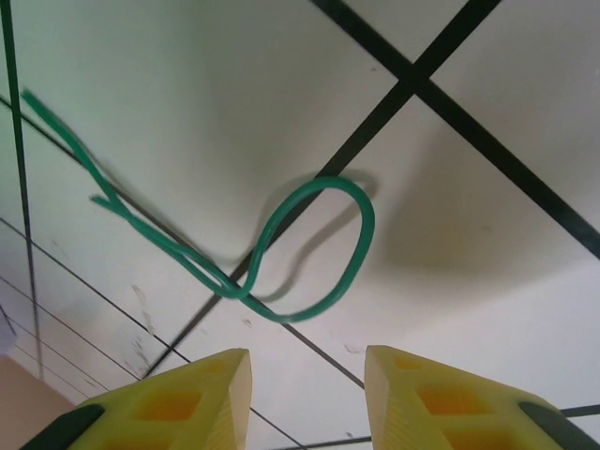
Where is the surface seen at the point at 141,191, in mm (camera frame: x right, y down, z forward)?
(-57, -13, 132)

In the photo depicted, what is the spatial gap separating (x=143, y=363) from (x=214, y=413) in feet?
0.729

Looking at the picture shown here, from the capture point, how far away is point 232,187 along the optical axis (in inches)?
4.35

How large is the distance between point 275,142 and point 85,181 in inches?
3.60

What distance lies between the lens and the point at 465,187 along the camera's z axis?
80 millimetres

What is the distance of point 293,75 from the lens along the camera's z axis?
8.1 cm

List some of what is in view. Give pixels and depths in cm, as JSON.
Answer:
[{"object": "white table", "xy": [487, 281], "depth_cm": 9.2}]

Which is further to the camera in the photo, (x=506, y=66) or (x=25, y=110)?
(x=25, y=110)

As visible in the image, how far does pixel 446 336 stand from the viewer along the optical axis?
0.110 m

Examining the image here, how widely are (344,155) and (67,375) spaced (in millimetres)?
444

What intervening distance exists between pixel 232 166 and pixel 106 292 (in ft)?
0.470

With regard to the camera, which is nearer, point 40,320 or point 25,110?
point 25,110

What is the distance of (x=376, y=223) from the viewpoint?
9.6 cm

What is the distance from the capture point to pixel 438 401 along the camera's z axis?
7.2cm

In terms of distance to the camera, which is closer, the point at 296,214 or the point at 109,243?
the point at 296,214

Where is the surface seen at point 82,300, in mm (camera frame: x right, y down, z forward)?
(-136, 45, 229)

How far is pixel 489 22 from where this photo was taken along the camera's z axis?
0.199ft

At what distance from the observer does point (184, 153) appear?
0.361 feet
